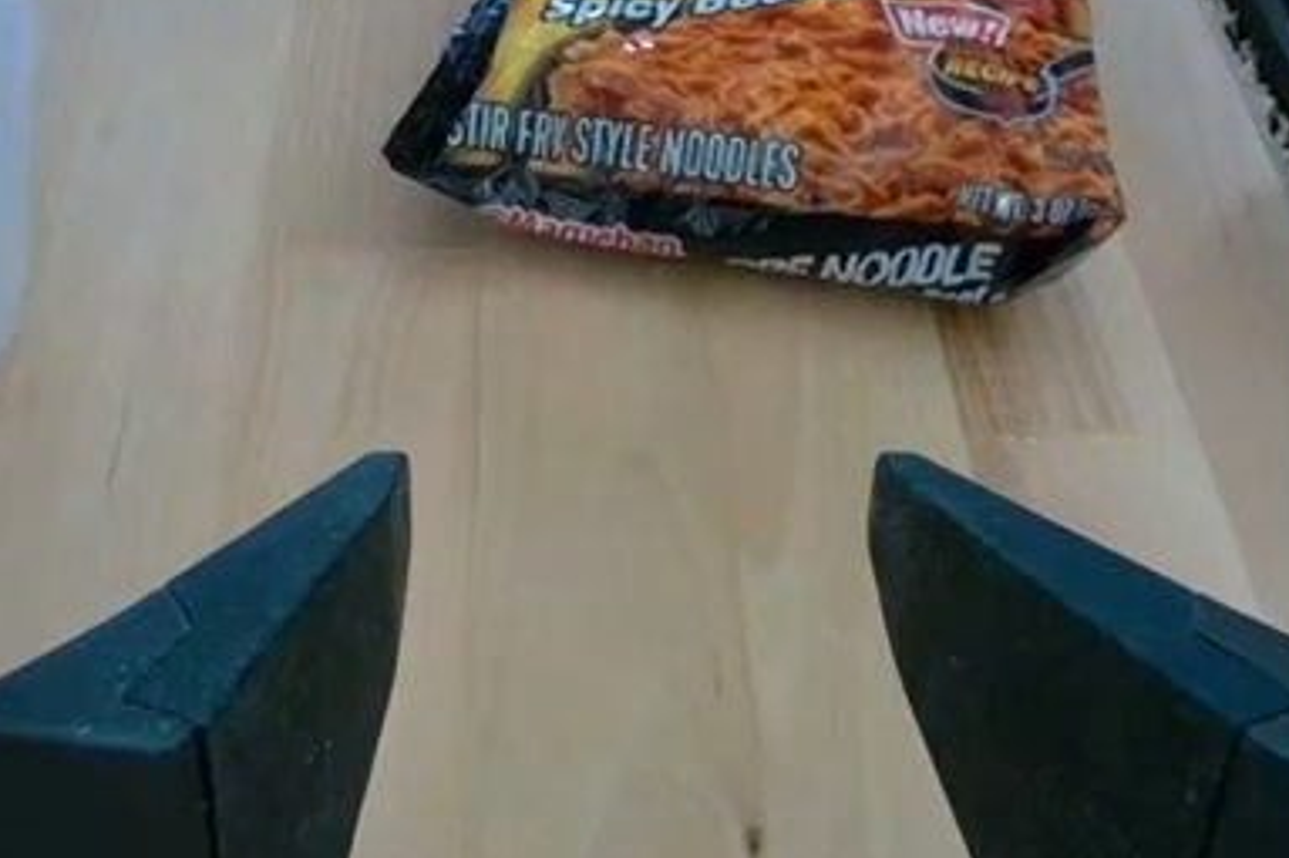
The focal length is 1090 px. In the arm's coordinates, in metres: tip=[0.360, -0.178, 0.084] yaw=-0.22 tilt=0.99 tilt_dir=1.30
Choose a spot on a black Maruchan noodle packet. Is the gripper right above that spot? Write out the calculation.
Black Maruchan noodle packet: pixel (762, 79)
Going straight down, the gripper lands at: (560, 733)
Gap right in the picture ≈ 0.037 m
Gap up in the picture ≈ 0.113 m
Picture right, in the arm's axes = (cos(yaw), sin(yaw)) = (cos(-0.22), sin(-0.22)) = (0.976, -0.218)
Picture up, in the arm's axes = (-sin(yaw), cos(yaw)) = (0.218, 0.976)
Move = gap right × picture right + gap up × picture up = 0.037 × (0.976, -0.218) + 0.113 × (0.218, 0.976) = (0.061, 0.102) m
Target = tip + move = (0.360, -0.178) + (0.061, 0.102) = (0.421, -0.076) m
Distance to move = √(0.061² + 0.102²) = 0.119 m
Lined up (within 0.02 m)? 0.119 ≥ 0.02, so no
